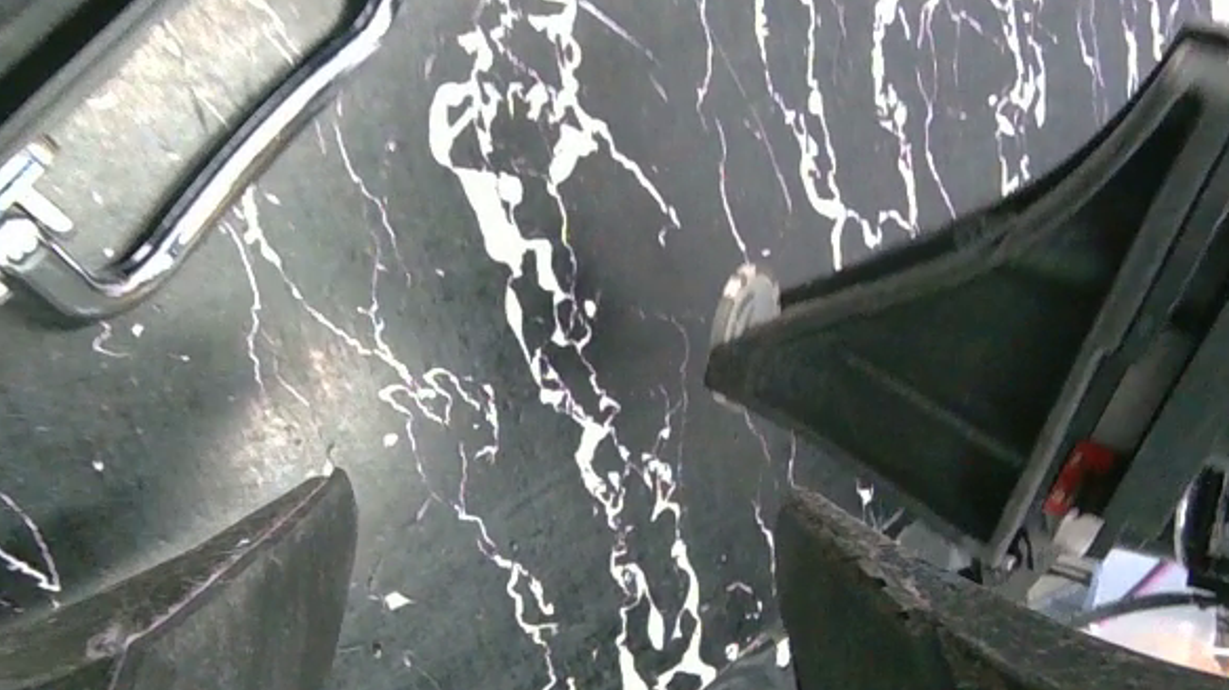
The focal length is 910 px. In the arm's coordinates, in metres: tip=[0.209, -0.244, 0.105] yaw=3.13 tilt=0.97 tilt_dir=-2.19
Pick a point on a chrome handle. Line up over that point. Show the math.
Chrome handle: pixel (83, 291)
Where the gripper would land: (319, 425)
Offset right in the picture: about -0.053 m
Offset up in the picture: about 0.033 m
Picture right, in the arm's axes = (cos(yaw), sin(yaw)) = (cos(3.13), sin(3.13)) = (-1.000, 0.012)
Picture up, in the arm's axes = (-sin(yaw), cos(yaw)) = (-0.012, -1.000)
Move = offset right * picture right + offset up * picture up = -0.053 * (-1.000, 0.012) + 0.033 * (-0.012, -1.000) = (0.053, -0.034) m
New position = tip + move = (0.209, -0.244) + (0.053, -0.034) = (0.262, -0.278) m
Distance to move = sqrt(0.053^2 + (-0.034)^2) = 0.063 m
Lined up already (within 0.02 m)? 0.063 >= 0.02, so no
